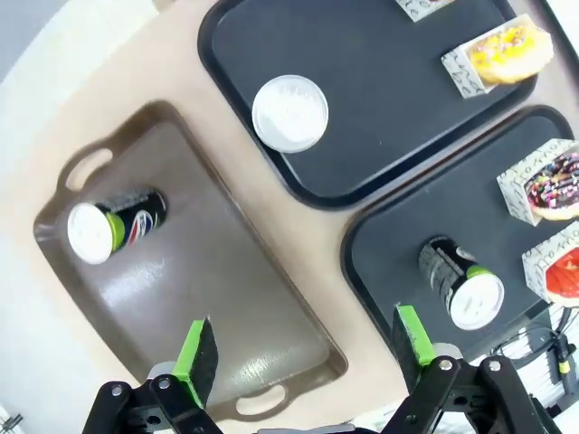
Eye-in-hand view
camera depth of the spot at pixel (246, 369) - 40.4 cm
proximity winner the spot at pixel (31, 386) vs the spot at pixel (215, 139) - the spot at pixel (215, 139)
sensor-to-spot at pixel (61, 327) distance - 42.5 cm
